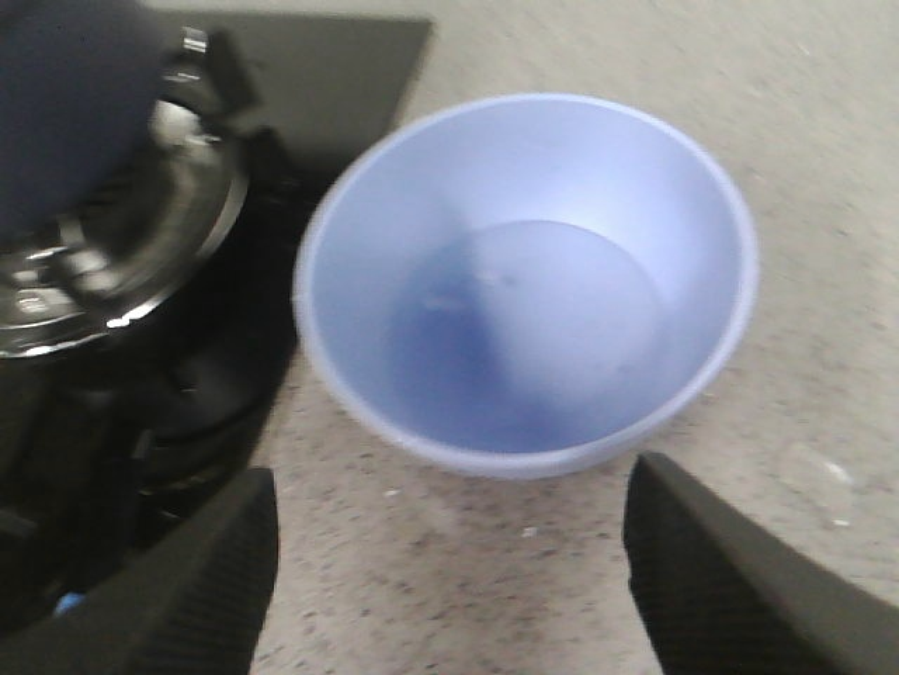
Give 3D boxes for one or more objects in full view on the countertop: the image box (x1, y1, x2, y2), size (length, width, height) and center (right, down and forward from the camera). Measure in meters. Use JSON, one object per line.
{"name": "blue plastic bowl", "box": [295, 94, 757, 478], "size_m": [0.144, 0.143, 0.074], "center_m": [0.026, -0.010, 0.257]}

